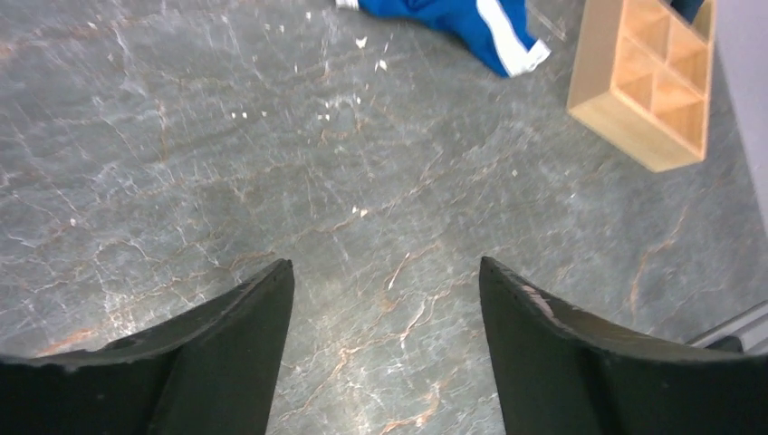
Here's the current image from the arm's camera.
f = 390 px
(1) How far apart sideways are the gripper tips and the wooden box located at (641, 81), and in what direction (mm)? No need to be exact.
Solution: 289 millimetres to the right
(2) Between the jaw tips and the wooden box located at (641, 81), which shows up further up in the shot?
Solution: the wooden box located at (641, 81)
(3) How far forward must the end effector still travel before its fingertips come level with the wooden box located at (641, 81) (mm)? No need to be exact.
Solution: ~316 millimetres
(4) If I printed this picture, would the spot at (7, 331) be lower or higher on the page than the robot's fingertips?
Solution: lower
